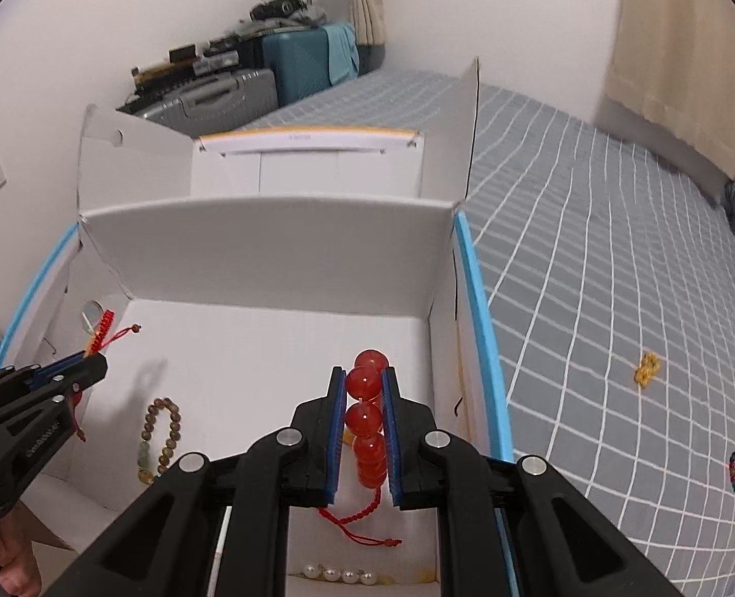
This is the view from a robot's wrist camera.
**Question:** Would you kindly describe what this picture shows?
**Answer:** A gripper grasps a string of shiny red beads inside an open white cardboard box containing other beaded items, with a bed and suitcases in the background.

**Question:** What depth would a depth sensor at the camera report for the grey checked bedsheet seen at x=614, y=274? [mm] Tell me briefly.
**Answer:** It's about 352 millimetres away.

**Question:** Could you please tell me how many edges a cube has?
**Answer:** A cube has 12 edges.

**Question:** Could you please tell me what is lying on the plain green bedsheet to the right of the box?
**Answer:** The bedsheet is actually grey with white lines rather than plain green, and a small yellow item is lying on it.

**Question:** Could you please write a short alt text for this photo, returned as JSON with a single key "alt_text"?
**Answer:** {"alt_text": "A black gripper holds a strand of red beads over an open white box, with a bed behind it."}

